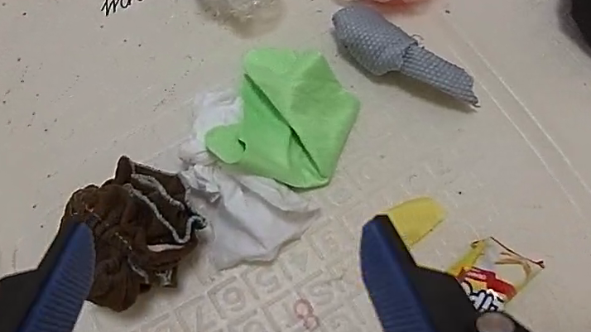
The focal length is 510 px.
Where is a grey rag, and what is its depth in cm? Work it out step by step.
Location: (367, 38)
Edge pixels: (332, 16), (460, 100)
Size in the image = sqrt((460 - 332)^2 + (100 - 16)^2) = 153 px
Physical size ≈ 11.5 cm
Depth = focal length * physical size / size in the image = 510 * 11.5 / 153 = 38.3 cm
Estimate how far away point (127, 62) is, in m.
0.394
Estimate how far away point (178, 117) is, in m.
0.368
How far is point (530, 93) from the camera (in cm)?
36.4
